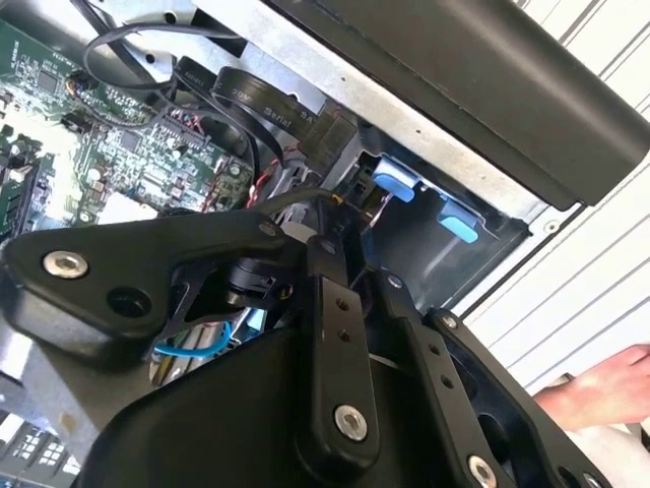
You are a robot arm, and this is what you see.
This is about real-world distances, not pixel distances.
measured distance the spot at pixel column 420, row 409 to the spot at pixel column 338, row 461: 1.0 inches
the spot at pixel column 426, row 271 farther than the spot at pixel column 546, row 52 by: 3.5 inches
sensor-to-spot at pixel column 285, row 298 distance: 4.5 inches
sensor-to-spot at pixel column 338, row 461 distance: 2.4 inches
the spot at pixel column 153, row 315–the spot at pixel column 72, row 402 distance: 0.7 inches
depth reading for the spot at pixel column 72, row 402: 2.4 inches
